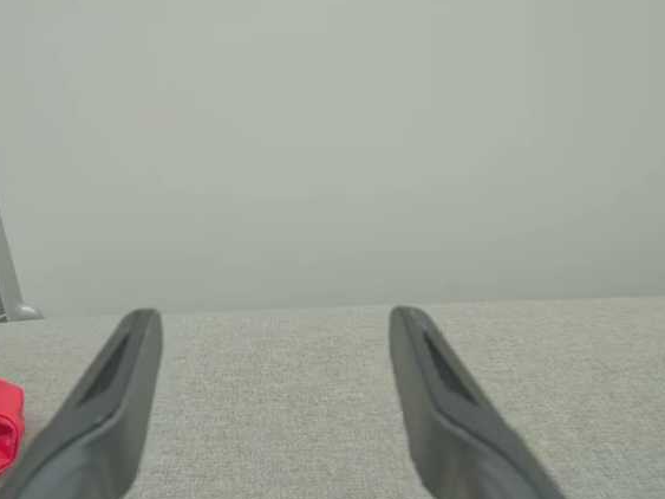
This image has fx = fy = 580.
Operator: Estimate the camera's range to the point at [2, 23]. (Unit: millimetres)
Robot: 584 mm
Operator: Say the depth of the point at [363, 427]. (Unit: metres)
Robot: 0.331 m
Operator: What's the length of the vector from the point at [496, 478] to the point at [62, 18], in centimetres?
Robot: 65.8 cm
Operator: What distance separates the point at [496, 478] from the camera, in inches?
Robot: 2.8 in
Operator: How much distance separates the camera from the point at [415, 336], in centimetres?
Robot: 9.9 cm
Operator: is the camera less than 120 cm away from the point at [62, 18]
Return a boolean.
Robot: true
